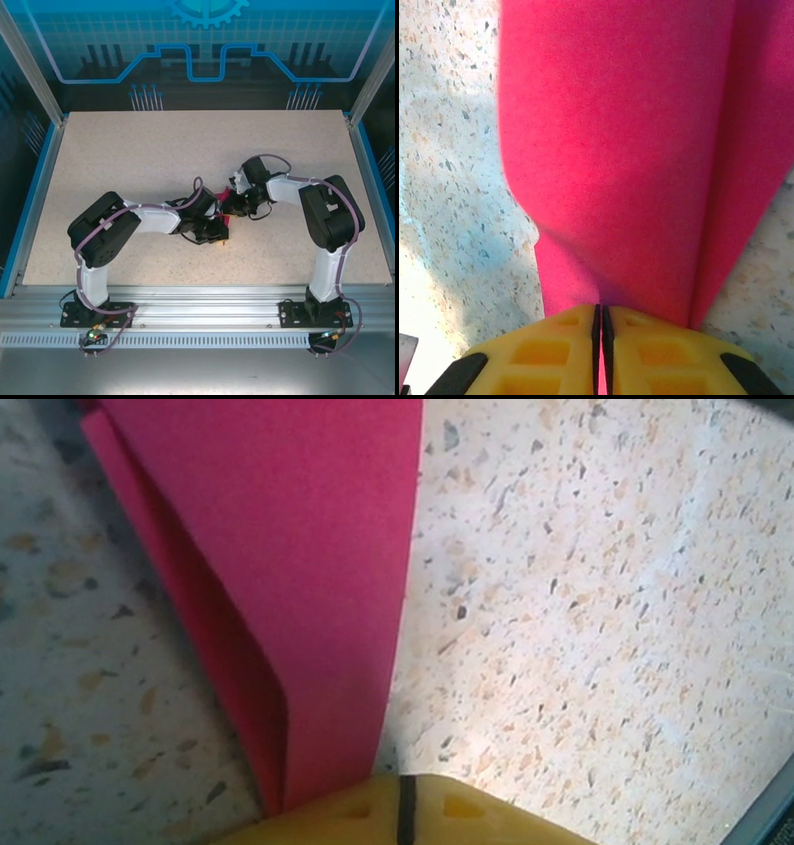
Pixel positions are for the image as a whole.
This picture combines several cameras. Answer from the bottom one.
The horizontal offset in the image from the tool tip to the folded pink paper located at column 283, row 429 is 1.1 centimeters to the left.
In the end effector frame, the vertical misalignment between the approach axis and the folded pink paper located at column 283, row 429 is 5.8 centimeters up.
